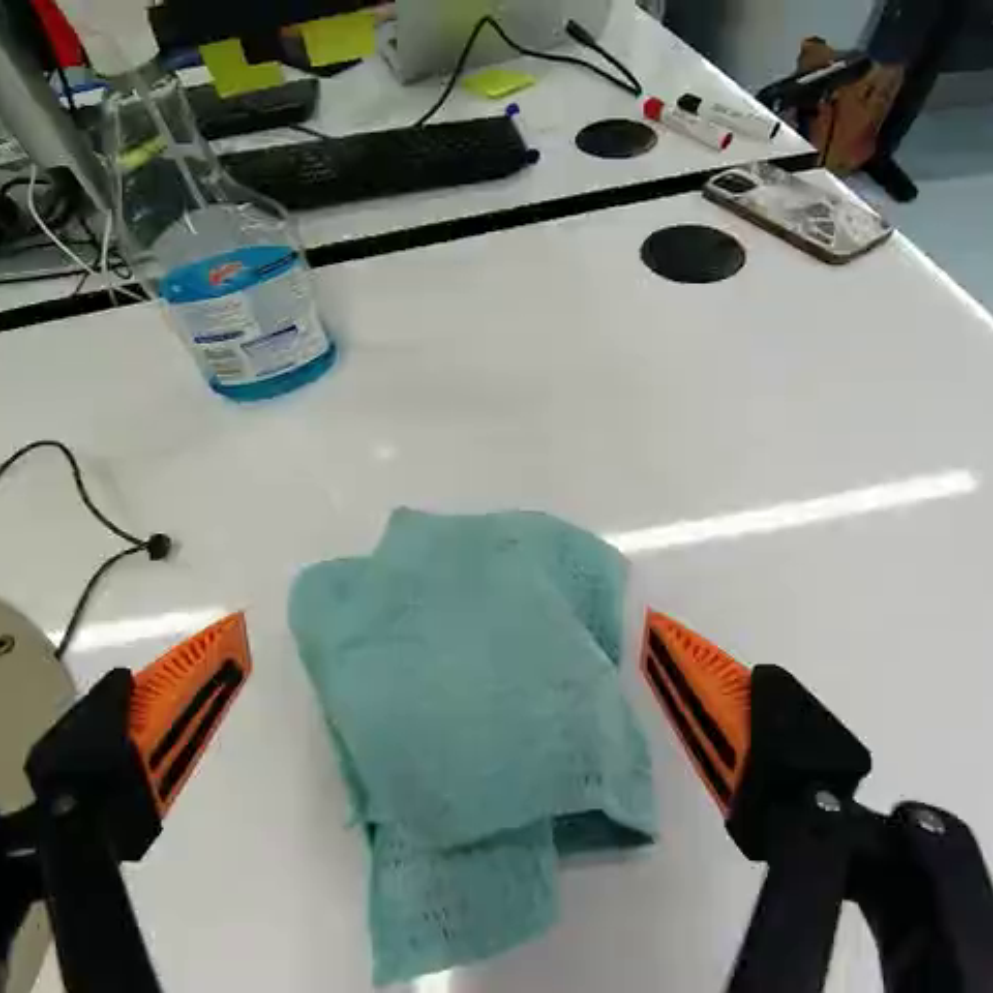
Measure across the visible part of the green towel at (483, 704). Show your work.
Actual size ≈ 19.9 cm
Opposite edges: (438, 513), (538, 933)
Apparent size = √((538 - 438)² + (933 - 513)²) = 432 px
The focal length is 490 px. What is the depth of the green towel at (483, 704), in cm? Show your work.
Distance = focal length × actual size / apparent size = 490 × 19.9 / 432 = 22.6 cm
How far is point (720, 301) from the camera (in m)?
0.42
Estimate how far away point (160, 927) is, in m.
0.23
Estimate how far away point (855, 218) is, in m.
0.45
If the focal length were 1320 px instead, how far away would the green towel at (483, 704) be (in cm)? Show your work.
Distance = focal length × actual size / apparent size = 1320 × 19.9 / 432 = 60.8 cm
